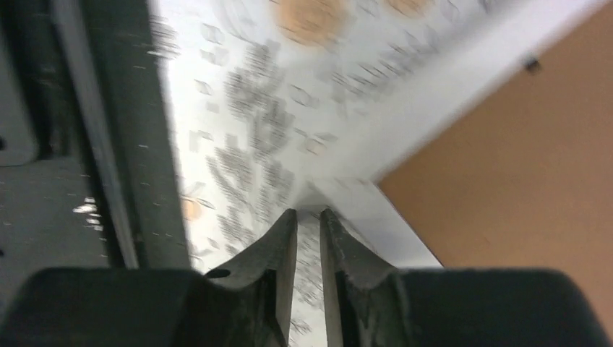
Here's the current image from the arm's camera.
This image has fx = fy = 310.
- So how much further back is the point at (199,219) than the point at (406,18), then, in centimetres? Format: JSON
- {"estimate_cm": 2.2}
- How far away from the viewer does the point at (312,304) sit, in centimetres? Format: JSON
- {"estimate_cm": 17.0}
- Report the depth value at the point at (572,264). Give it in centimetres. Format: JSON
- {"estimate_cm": 16.6}
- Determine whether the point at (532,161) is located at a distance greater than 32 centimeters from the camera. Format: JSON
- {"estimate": false}
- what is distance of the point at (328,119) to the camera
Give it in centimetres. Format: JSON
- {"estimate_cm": 14.0}
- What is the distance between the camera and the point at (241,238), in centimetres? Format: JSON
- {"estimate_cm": 15.5}
